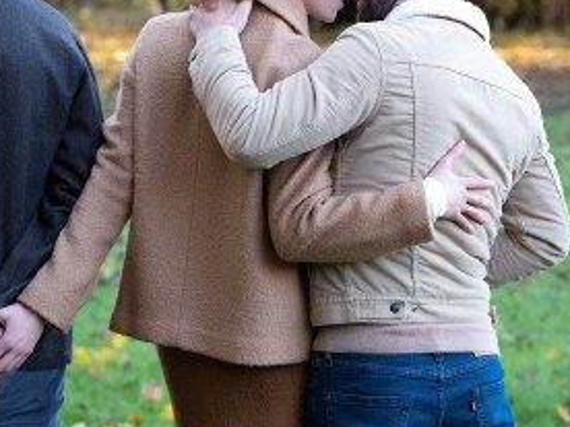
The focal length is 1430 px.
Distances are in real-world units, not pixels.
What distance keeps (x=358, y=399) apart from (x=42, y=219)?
0.78 metres

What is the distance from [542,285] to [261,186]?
5526mm

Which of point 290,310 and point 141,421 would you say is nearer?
point 290,310

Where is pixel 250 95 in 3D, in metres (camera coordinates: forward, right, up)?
(2.70, -0.06, 0.22)

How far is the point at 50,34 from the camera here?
9.68 feet

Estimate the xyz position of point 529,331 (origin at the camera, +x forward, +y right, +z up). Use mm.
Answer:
(7351, 1241, -596)

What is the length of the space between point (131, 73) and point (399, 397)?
873 mm

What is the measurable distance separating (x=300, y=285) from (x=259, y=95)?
44 centimetres

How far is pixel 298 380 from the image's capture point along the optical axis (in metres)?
2.94

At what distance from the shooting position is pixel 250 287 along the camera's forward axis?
9.45 feet

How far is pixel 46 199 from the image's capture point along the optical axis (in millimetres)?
3025

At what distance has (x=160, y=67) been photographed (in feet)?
9.67

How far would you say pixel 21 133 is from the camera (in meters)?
2.94

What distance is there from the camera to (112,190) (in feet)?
9.90

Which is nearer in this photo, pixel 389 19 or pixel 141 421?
pixel 389 19

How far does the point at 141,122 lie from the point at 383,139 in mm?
523

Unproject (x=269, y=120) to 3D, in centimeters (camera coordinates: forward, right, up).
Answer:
(268, -3, 17)

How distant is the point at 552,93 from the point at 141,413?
997 centimetres

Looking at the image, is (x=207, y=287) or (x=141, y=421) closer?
(x=207, y=287)

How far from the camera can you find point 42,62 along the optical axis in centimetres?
293

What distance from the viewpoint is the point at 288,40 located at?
9.36 ft
